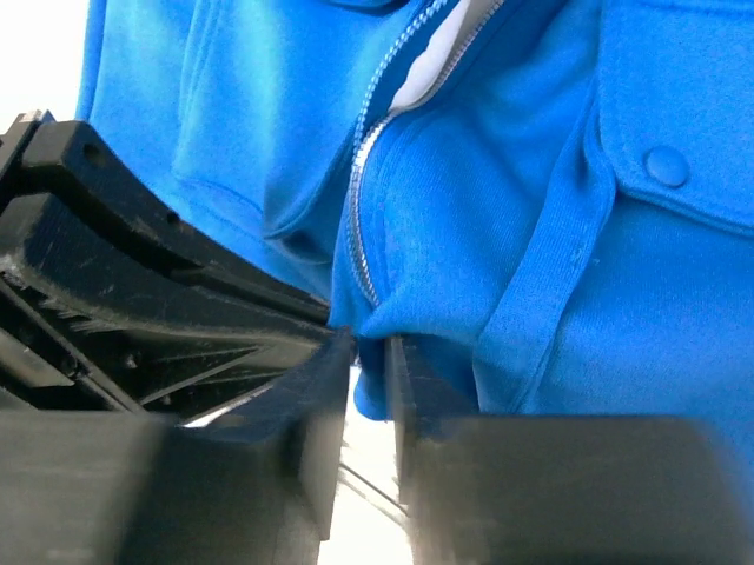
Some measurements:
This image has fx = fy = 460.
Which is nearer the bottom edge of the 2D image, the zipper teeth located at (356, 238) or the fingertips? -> the fingertips
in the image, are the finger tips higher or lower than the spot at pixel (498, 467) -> higher
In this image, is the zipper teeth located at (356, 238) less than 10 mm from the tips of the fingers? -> no
